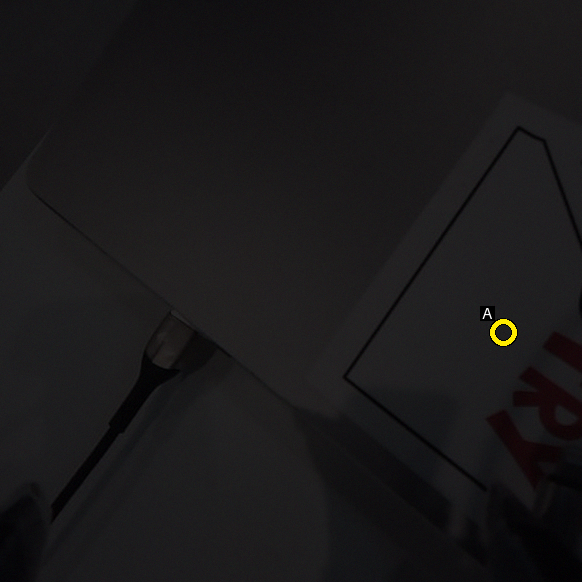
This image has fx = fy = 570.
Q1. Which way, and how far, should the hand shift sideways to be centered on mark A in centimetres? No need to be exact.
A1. right by 5cm

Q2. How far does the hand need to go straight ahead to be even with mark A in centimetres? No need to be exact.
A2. 5cm

